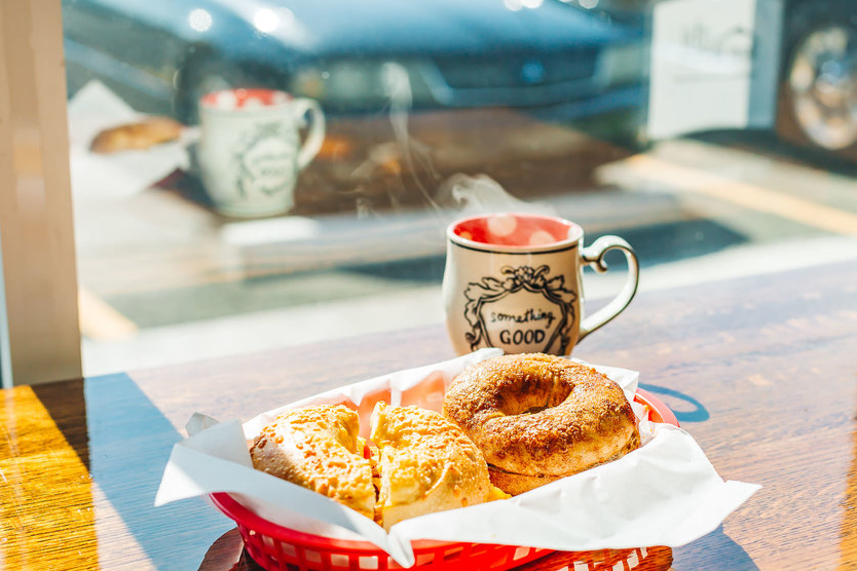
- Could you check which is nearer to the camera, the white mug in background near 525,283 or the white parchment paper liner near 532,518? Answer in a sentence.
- Between the white mug in background near 525,283 and the white parchment paper liner near 532,518, the one closer to the camera is the white parchment paper liner.
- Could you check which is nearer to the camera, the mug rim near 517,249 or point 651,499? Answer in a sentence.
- Between the mug rim near 517,249 and point 651,499, the one closer to the camera is point 651,499.
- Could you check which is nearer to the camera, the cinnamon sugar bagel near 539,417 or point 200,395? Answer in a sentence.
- Between the cinnamon sugar bagel near 539,417 and point 200,395, the one closer to the camera is the cinnamon sugar bagel near 539,417.
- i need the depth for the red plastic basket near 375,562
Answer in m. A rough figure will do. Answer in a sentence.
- The red plastic basket near 375,562 is at a depth of 0.70 meters.
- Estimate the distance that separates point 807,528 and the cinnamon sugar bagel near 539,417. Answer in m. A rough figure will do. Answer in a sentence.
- The cinnamon sugar bagel near 539,417 lies at a distance from point 807,528 of about 0.16 meters.
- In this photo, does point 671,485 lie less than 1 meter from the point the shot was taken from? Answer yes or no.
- yes
